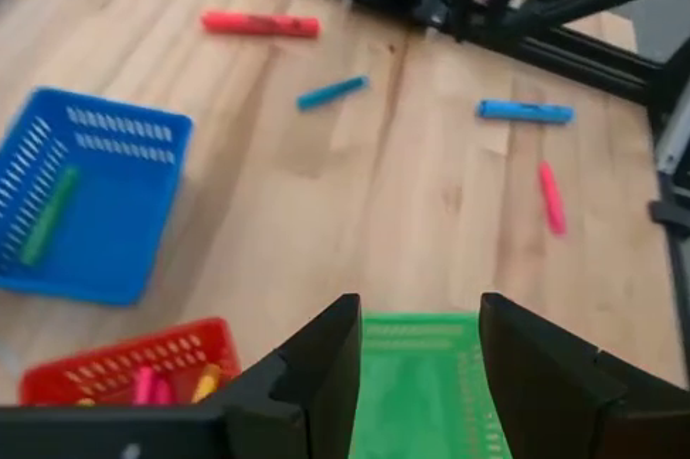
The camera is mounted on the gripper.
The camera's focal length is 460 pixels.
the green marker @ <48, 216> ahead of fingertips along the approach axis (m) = 0.227
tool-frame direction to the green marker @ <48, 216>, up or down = down
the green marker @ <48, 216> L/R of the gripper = left
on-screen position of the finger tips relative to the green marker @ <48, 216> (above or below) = below
